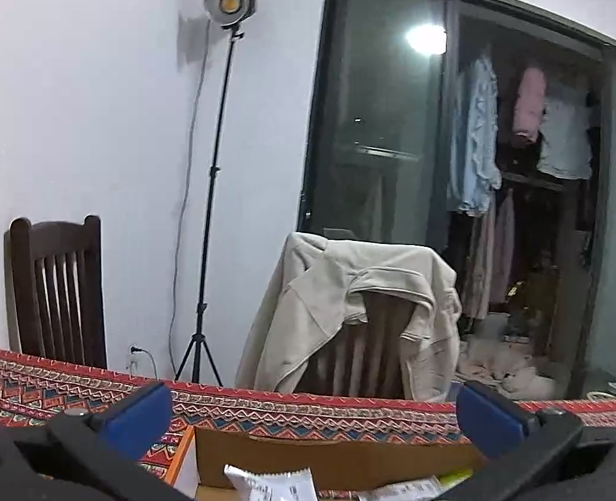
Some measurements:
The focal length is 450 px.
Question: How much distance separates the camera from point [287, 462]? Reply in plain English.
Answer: Approximately 0.41m.

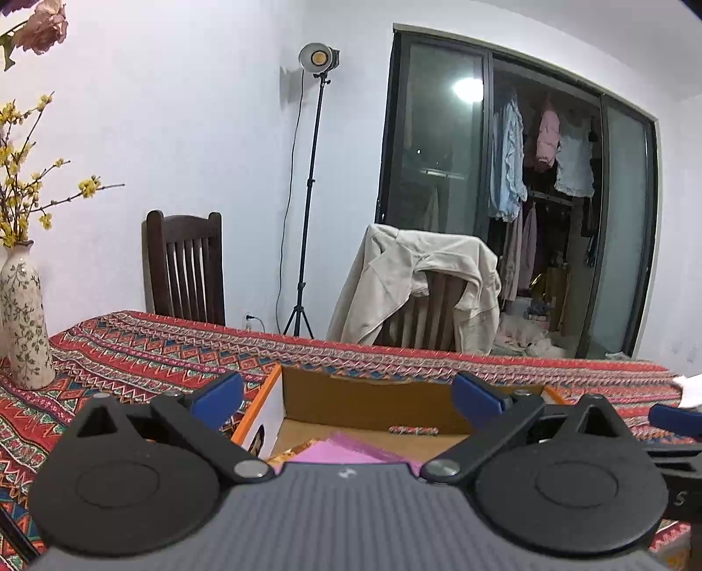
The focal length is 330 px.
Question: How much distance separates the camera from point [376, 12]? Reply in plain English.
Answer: Approximately 1.57m.

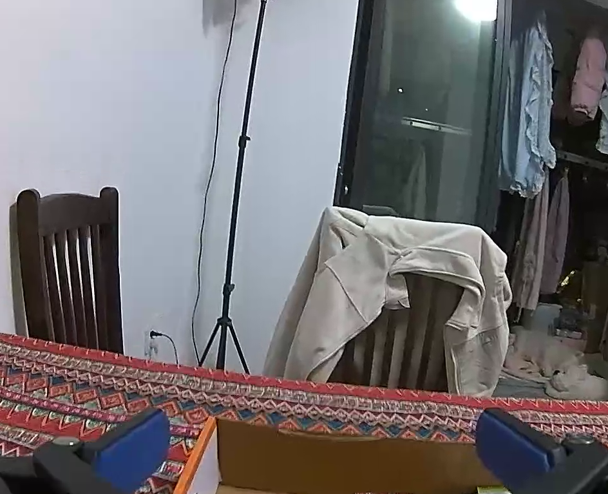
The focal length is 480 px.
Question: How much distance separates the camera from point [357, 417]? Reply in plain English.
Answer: Approximately 0.57m.

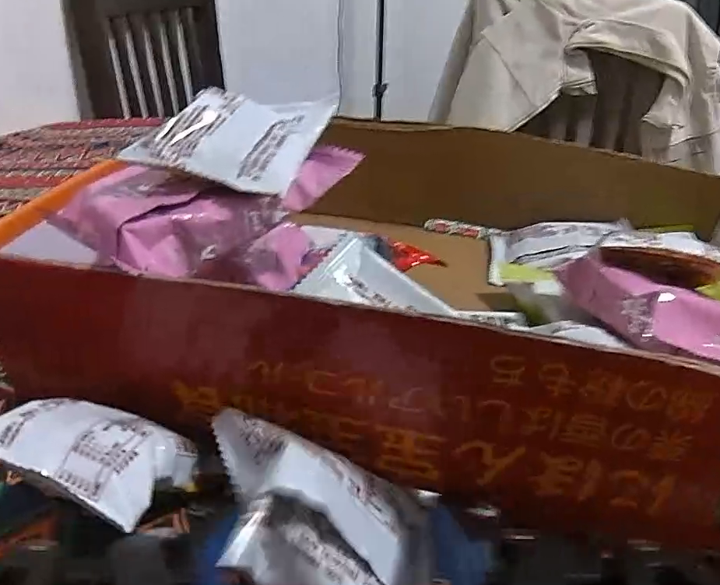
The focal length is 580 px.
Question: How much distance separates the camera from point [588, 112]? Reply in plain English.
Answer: Approximately 1.05m.

